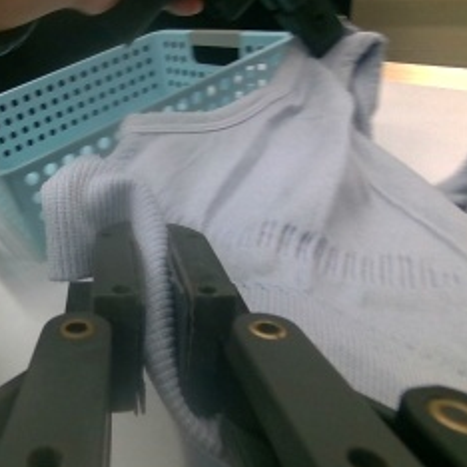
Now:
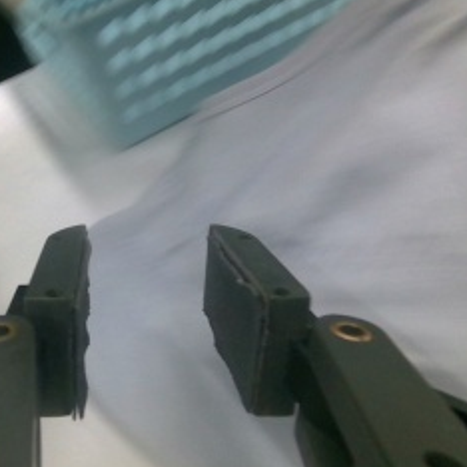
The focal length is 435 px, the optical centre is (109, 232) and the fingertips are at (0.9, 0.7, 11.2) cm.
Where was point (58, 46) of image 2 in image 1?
out of view
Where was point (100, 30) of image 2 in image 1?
[26, 175]
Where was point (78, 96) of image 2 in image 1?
[12, 219]
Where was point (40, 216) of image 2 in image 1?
out of view
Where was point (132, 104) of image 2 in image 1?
[51, 226]
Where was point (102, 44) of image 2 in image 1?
[29, 183]
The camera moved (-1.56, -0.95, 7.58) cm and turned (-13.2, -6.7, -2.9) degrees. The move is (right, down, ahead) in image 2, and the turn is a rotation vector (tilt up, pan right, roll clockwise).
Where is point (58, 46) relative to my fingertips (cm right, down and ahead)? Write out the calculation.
Match in image 1: out of view, so can't triangulate
Estimated depth ≈ 24.1 cm
Right of the camera = (x - centre x) × depth / focal length = (58 - 109) × 24.1 / 435 = -2.8 cm
Down from the camera = (y - centre y) × depth / focal length = (46 - 232) × 24.1 / 435 = -10.3 cm
Offset = (right, down, depth) - fingertips = (-2.8, -10.3, 24.1) - (0.9, 0.7, 11.2) = (-3.7, -11.0, 12.9) cm
Is that point where the fingertips would close? no
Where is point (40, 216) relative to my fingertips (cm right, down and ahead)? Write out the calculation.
Match in image 1: out of view, so can't triangulate
Estimated depth ≈ 24.7 cm
Right of the camera = (x - centre x) × depth / focal length = (40 - 109) × 24.7 / 435 = -3.9 cm
Down from the camera = (y - centre y) × depth / focal length = (216 - 232) × 24.7 / 435 = -0.9 cm
Offset = (right, down, depth) - fingertips = (-3.9, -0.9, 24.7) - (0.9, 0.7, 11.2) = (-4.8, -1.6, 13.5) cm
Is that point where the fingertips would close? no
